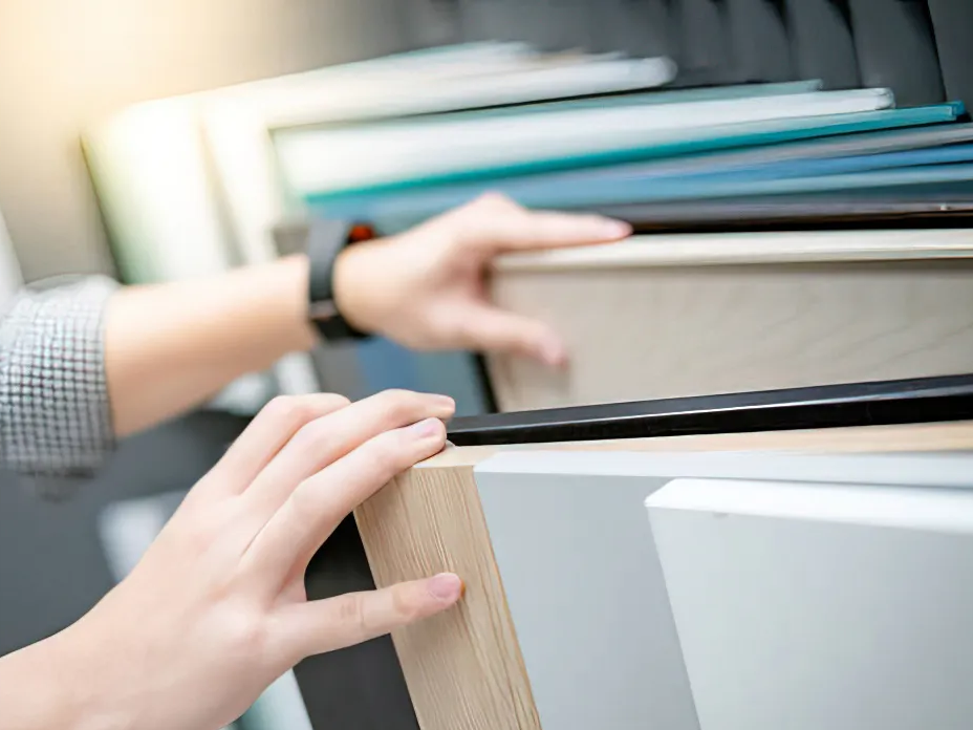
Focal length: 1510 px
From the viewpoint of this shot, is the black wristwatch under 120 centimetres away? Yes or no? Yes.
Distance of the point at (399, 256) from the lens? 67.3 centimetres.
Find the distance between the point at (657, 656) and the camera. 51.8 centimetres.
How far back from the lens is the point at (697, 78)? 61.2 centimetres.
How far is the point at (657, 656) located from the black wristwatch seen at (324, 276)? 25.4 centimetres.
